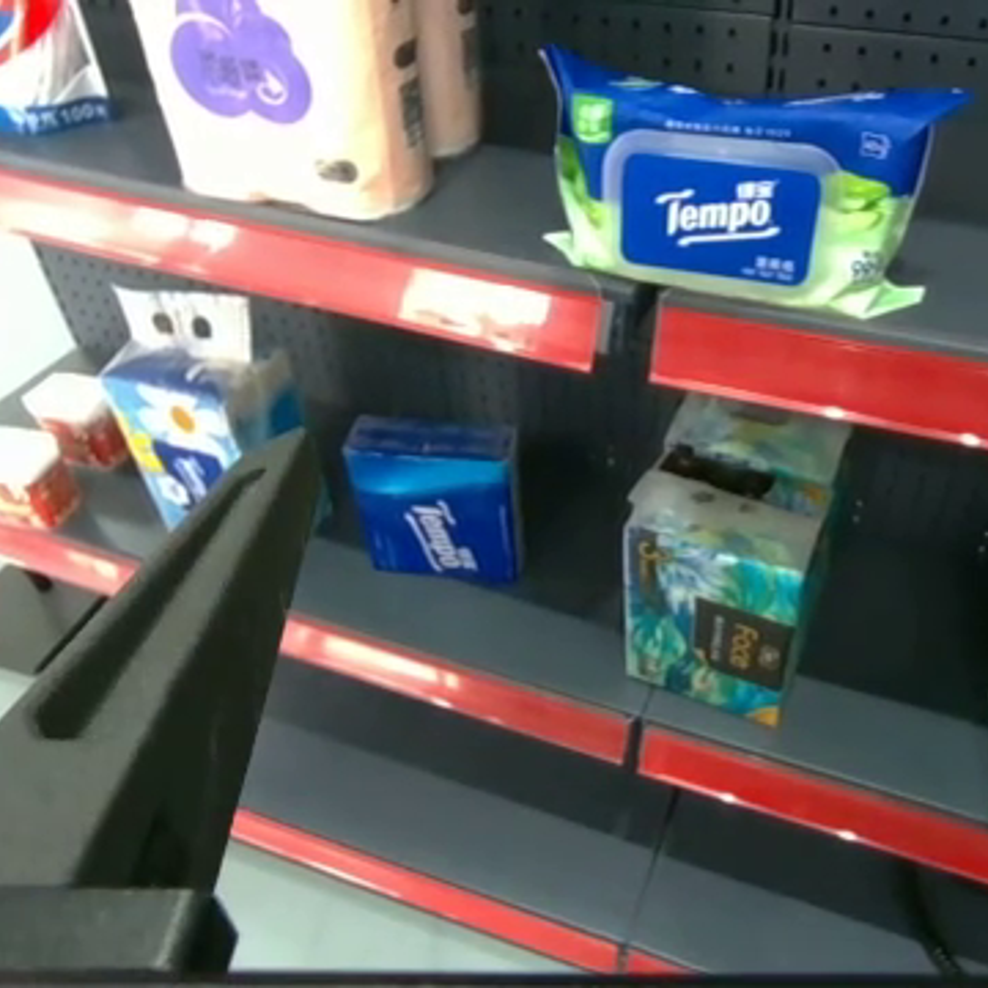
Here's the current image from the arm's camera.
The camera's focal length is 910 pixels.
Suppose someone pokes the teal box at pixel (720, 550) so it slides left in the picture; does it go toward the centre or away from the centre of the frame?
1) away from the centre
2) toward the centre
2)
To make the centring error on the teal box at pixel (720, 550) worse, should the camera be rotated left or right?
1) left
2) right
1)
